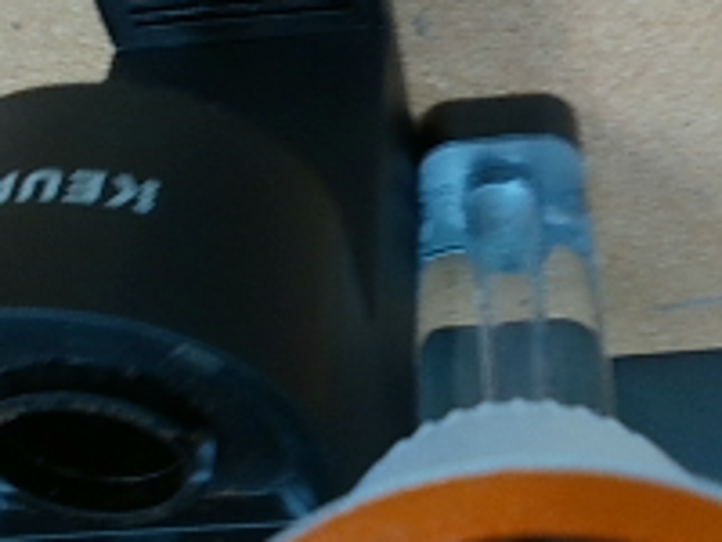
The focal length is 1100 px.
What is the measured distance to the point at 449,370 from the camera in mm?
443

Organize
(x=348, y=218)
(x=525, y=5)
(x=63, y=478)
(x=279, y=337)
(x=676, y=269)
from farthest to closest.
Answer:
(x=676, y=269) → (x=525, y=5) → (x=348, y=218) → (x=63, y=478) → (x=279, y=337)

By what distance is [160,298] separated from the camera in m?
0.240

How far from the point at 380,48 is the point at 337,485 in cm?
23.5

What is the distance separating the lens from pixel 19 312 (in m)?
0.232

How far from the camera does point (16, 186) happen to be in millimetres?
260

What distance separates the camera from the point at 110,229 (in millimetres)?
249

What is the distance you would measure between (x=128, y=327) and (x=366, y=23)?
0.262m

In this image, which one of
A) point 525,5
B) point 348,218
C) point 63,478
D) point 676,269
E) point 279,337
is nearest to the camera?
point 279,337

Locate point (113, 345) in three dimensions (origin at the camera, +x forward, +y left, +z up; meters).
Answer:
(0.250, 0.055, -0.017)

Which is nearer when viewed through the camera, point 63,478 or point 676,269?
point 63,478

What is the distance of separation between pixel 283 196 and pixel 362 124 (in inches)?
5.72

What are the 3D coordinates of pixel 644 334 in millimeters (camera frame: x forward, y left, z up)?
(648, -168, -38)

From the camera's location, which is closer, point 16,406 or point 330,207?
point 16,406

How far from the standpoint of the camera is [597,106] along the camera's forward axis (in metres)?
0.527

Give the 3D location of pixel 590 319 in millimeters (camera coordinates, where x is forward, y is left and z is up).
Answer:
(469, -98, -21)

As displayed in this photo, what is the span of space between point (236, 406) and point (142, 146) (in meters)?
0.067

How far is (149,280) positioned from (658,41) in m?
0.330

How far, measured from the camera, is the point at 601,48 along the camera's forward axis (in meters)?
0.502

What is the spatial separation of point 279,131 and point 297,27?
6.3 cm

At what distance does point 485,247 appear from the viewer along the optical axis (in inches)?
19.23

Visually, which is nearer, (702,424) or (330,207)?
(330,207)

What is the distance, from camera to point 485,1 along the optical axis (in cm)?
48.8
